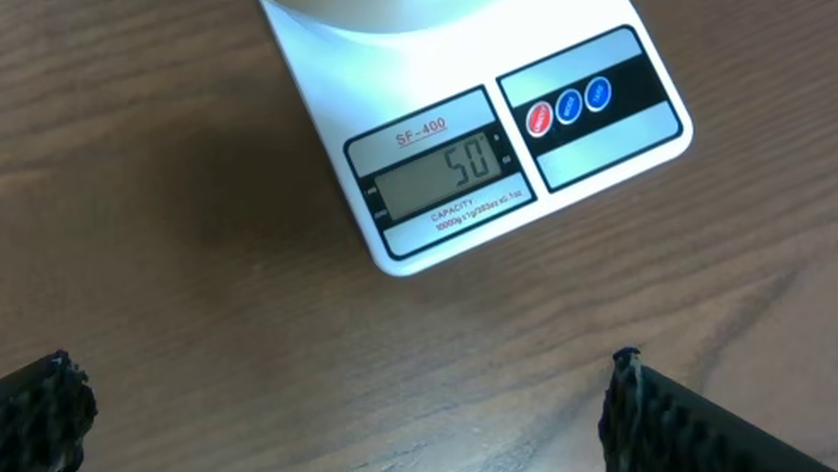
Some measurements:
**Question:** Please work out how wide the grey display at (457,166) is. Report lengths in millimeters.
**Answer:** It measures about 20 mm.

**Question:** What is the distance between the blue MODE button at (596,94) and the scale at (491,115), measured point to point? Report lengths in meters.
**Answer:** Around 0.048 m, point to point.

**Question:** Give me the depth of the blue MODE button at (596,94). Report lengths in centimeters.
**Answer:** Looks like 23.9 cm.

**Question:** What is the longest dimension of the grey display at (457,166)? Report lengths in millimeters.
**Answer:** Probably 51 mm.

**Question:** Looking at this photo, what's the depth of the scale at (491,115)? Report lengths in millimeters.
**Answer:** 237 mm or so.

